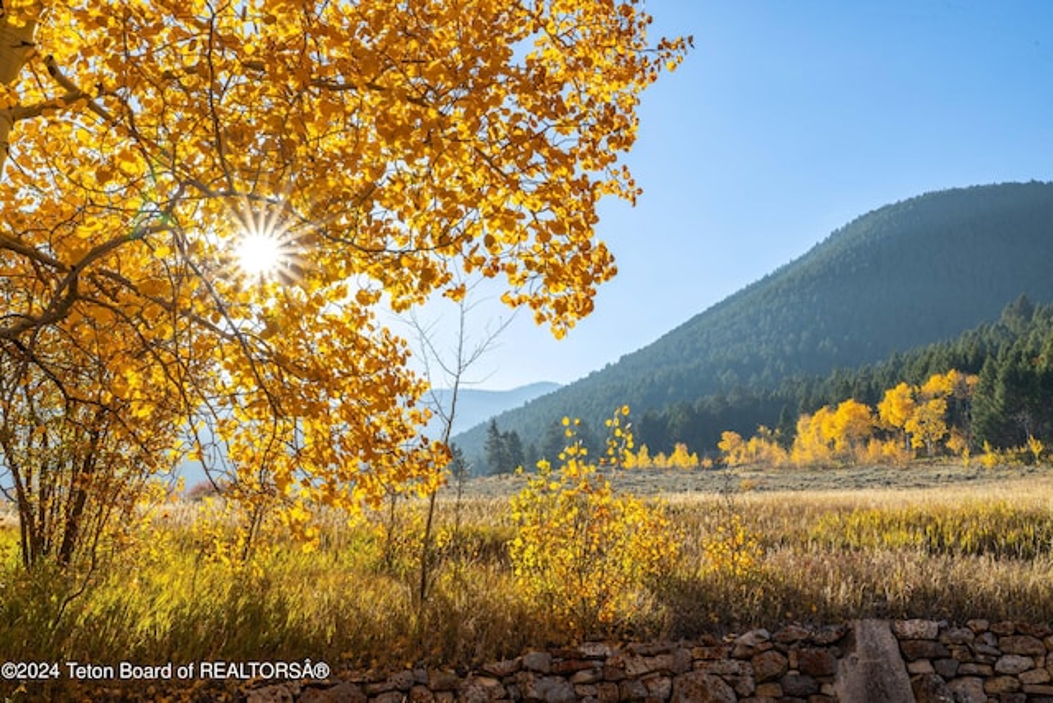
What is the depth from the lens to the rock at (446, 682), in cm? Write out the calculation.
Opposite edges: (428, 682), (460, 682)
Physical size parallel to the image plane ≈ 25.8 cm
Size in the image = 460 - 428 = 32 px
Focal length ≈ 610 px
Distance from the camera = focal length * physical size / size in the image = 610 * 25.8 / 32 = 491.8 cm
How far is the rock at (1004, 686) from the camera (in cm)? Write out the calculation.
Opposite edges: (984, 687), (1019, 683)
Physical size parallel to the image plane ≈ 34.3 cm
Size in the image = sqrt((1019 - 984)^2 + (687 - 683)^2) = 35 px
Distance from the camera = focal length * physical size / size in the image = 610 * 34.3 / 35 = 597.8 cm
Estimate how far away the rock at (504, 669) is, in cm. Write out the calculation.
Opposite edges: (483, 671), (522, 664)
Physical size parallel to the image plane ≈ 32.5 cm
Size in the image = sqrt((522 - 483)^2 + (671 - 664)^2) = 40 px
Distance from the camera = focal length * physical size / size in the image = 610 * 32.5 / 40 = 495.6 cm
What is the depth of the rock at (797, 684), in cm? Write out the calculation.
Opposite edges: (780, 683), (819, 688)
Physical size parallel to the image plane ≈ 36.8 cm
Size in the image = sqrt((819 - 780)^2 + (688 - 683)^2) = 39 px
Distance from the camera = focal length * physical size / size in the image = 610 * 36.8 / 39 = 575.6 cm
